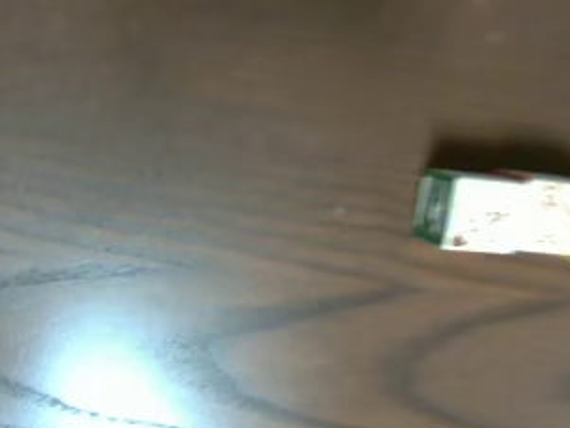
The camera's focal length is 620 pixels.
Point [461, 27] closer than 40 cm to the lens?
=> yes
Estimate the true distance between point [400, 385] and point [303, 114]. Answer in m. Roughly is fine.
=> 0.14
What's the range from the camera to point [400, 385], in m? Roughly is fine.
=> 0.30
